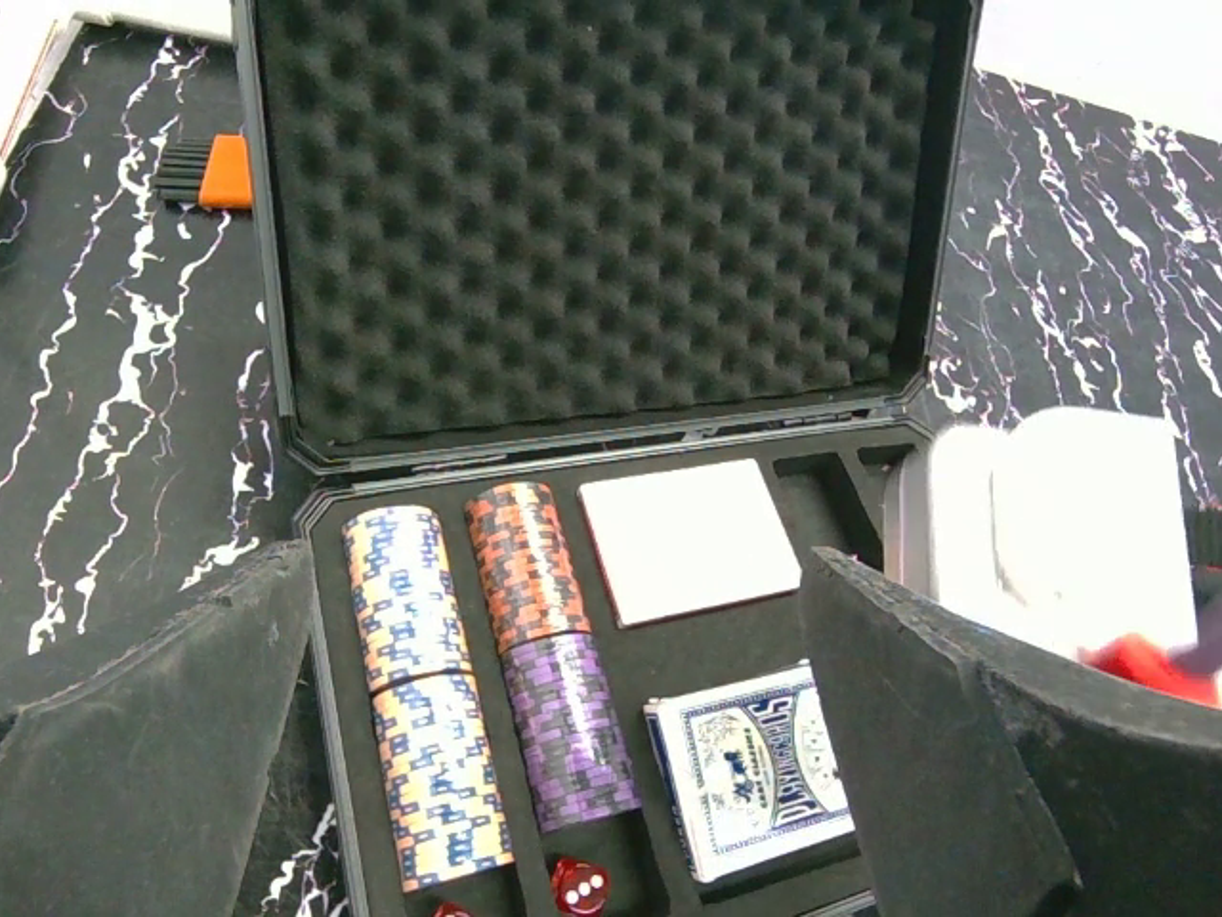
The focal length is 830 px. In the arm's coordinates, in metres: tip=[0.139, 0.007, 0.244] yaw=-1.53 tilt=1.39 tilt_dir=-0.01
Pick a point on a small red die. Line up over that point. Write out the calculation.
Small red die: at (577, 877)
Going straight down, the gripper lands at: (434, 740)
Gap right in the picture ≈ 0.058 m
Gap up in the picture ≈ -0.042 m
Picture right, in the arm's axes = (cos(yaw), sin(yaw)) = (cos(-1.53), sin(-1.53)) = (0.041, -0.999)
Picture up, in the arm's axes = (-sin(yaw), cos(yaw)) = (0.999, 0.041)
Move = gap right × picture right + gap up × picture up = 0.058 × (0.041, -0.999) + (-0.042) × (0.999, 0.041) = (-0.040, -0.060) m
Target = tip + move = (0.139, 0.007) + (-0.040, -0.060) = (0.099, -0.053) m
Length of the move = √((-0.040)² + (-0.060)²) = 0.072 m
Lined up already (within 0.02 m)? 0.072 ≥ 0.02, so no
